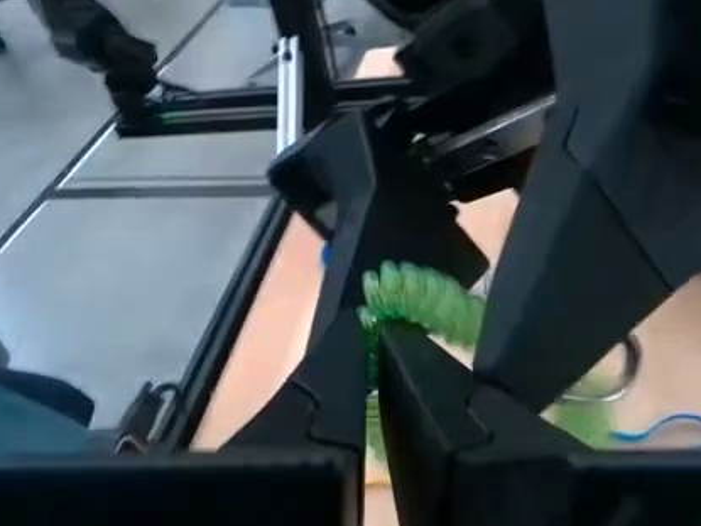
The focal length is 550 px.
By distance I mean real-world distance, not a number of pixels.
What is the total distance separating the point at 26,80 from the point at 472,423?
4.07m

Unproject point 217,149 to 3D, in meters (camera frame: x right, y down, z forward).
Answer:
(-0.570, -0.483, 2.300)

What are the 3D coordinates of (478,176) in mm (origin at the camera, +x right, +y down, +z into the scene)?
(37, -25, 161)

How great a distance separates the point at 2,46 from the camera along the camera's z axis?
152.38 inches

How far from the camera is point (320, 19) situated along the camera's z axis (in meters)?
0.54

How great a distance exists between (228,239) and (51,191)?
1.03m

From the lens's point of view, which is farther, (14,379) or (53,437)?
(14,379)

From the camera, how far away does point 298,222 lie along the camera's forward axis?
51.4cm

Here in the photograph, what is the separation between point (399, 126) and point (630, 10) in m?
0.07

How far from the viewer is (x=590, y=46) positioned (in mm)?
97

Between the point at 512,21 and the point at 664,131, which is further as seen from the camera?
the point at 512,21

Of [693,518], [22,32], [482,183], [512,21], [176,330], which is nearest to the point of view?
[693,518]

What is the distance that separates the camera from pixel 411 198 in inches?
5.76

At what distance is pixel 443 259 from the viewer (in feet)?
0.48

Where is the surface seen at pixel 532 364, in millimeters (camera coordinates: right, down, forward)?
(27, 15, 83)

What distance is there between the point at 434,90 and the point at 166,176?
2234 millimetres

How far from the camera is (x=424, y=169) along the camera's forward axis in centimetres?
15.5

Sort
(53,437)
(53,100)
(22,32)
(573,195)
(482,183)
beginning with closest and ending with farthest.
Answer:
1. (573,195)
2. (482,183)
3. (53,437)
4. (53,100)
5. (22,32)

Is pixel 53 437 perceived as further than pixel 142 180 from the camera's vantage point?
No

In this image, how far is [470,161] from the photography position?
15.7cm

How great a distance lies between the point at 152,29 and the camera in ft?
11.09

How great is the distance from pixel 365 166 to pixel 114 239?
2.05 meters

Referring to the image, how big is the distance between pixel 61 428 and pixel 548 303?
2.603 ft
